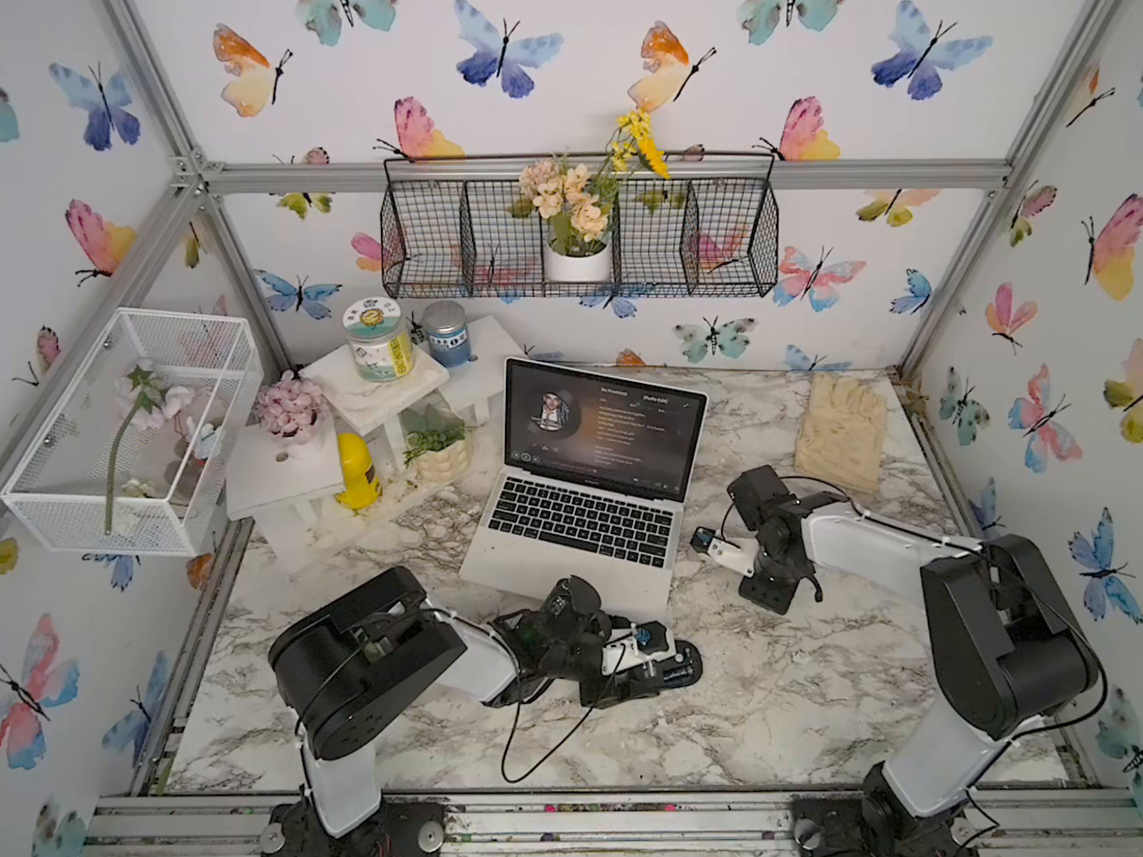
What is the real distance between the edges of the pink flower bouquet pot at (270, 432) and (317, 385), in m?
0.082
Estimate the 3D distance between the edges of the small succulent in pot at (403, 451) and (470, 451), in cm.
10.5
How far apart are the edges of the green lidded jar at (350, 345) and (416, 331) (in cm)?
8.5
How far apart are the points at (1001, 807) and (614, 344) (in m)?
0.877
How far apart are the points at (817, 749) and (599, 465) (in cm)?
48.5
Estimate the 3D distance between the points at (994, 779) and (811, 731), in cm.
21.9
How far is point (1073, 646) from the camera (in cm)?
48.7
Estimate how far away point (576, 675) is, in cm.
78.2
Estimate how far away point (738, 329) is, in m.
1.204
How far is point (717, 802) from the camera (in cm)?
78.4
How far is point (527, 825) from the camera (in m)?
0.773
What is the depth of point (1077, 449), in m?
0.862
